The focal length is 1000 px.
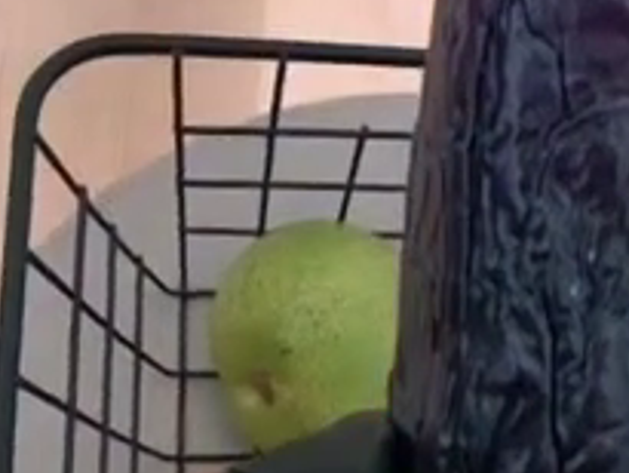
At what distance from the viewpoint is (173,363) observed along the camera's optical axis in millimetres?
344

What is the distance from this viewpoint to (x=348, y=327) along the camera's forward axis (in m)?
0.279

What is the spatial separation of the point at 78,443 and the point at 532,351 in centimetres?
27.3

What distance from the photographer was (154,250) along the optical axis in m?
0.355

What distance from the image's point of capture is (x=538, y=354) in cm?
8.2

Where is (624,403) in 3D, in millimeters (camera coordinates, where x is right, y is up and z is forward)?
(26, -14, 81)

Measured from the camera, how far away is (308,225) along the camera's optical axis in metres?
0.299

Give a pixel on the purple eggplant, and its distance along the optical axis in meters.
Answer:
[553, 121], 0.085 meters

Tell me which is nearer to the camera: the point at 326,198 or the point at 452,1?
the point at 452,1

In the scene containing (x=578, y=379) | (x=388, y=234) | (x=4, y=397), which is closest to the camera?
(x=578, y=379)

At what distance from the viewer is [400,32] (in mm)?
397

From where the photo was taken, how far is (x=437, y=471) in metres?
0.084

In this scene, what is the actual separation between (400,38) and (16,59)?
0.144 m

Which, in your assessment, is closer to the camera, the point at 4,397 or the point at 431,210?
the point at 431,210

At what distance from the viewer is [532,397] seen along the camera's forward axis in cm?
8.2

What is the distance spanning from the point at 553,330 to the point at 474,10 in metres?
0.030

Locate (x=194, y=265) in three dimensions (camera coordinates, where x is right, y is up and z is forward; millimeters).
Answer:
(-41, -11, 355)
